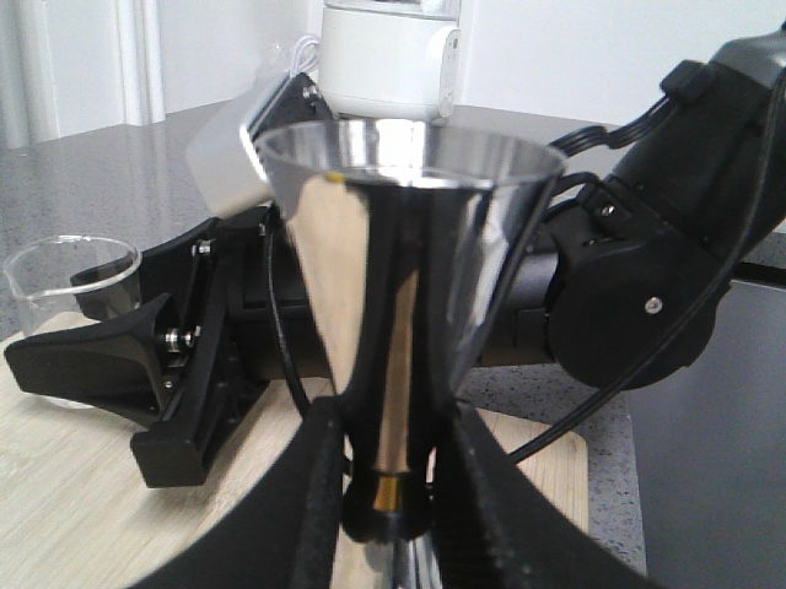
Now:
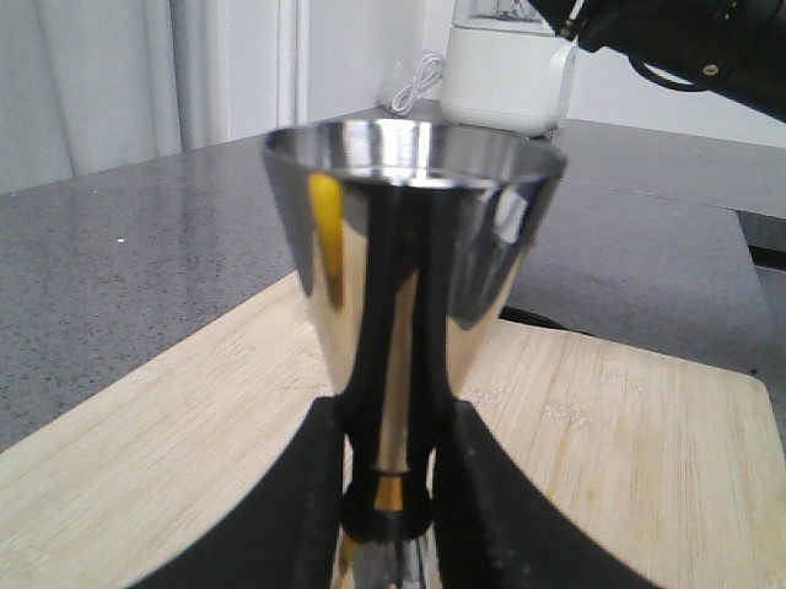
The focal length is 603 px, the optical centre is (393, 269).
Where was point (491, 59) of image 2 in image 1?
[368, 43]
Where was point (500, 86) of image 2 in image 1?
[379, 72]
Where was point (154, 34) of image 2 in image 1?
out of view
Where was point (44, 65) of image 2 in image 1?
out of view
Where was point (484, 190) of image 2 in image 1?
moved
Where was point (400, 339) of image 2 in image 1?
moved
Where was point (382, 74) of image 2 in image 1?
[260, 58]
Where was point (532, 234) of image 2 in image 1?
moved
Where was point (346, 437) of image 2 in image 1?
on the gripper
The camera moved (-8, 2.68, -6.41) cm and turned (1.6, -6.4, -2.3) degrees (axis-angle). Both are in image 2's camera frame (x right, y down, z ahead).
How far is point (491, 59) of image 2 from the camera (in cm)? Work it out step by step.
Same point in image 1: (368, 43)
Lens distortion: small
Corrected for the turn = (368, 43) rotated by (-1.6, 6.4, 2.3) degrees = (444, 62)
Parallax in x = 444 − 491 = -47 px
Pixels from centre = 444 − 393 = 51 px
Depth = (focal length × move right − pixels from centre × move ahead) / parallax = (603 × (-8) − 51 × (-6.41)) / (-47) = (-4824 − (-326.91)) / (-47) = -4497.09 / (-47) = 95.7 cm
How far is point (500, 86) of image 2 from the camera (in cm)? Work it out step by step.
Same point in image 1: (379, 72)
Lens distortion: small
Corrected for the turn = (379, 72) rotated by (-1.6, 6.4, 2.3) degrees = (454, 91)
Parallax in x = 454 − 500 = -46 px
Pixels from centre = 454 − 393 = 61 px
Depth = (focal length × move right − pixels from centre × move ahead) / parallax = (603 × (-8) − 61 × (-6.41)) / (-46) = (-4824 − (-391.01)) / (-46) = -4432.99 / (-46) = 96.4 cm
